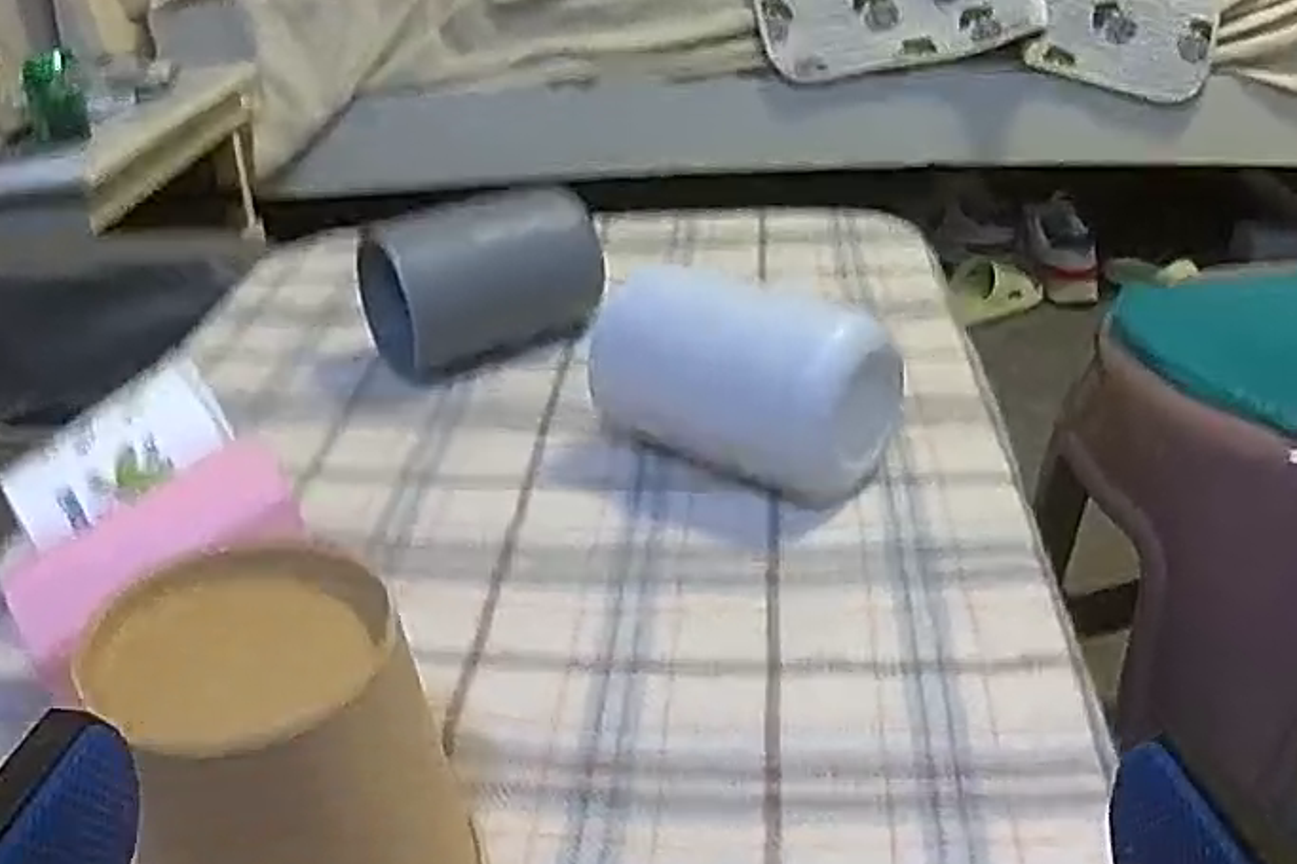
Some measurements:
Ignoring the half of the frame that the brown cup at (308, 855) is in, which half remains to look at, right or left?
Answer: right
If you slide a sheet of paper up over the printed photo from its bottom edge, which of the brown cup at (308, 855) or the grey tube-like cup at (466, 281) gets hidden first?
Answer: the brown cup
